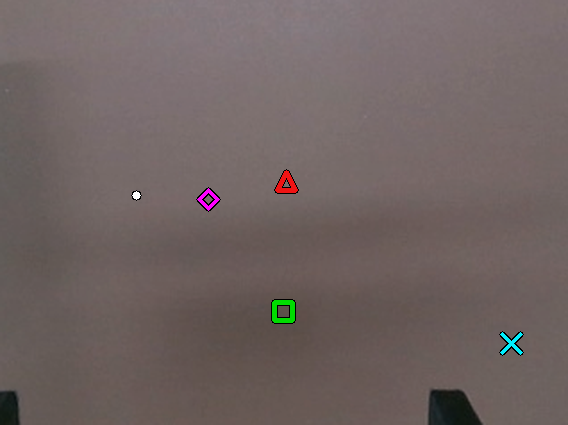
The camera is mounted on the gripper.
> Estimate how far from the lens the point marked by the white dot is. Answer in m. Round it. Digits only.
0.61
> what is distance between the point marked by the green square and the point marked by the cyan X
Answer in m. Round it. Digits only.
0.20
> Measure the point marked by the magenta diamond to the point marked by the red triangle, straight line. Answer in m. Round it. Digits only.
0.07
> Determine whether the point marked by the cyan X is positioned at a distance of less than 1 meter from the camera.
Yes.
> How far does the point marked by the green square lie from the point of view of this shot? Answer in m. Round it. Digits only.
0.63
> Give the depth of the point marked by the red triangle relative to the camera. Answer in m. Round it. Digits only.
0.60
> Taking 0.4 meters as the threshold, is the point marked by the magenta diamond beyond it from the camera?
Yes.
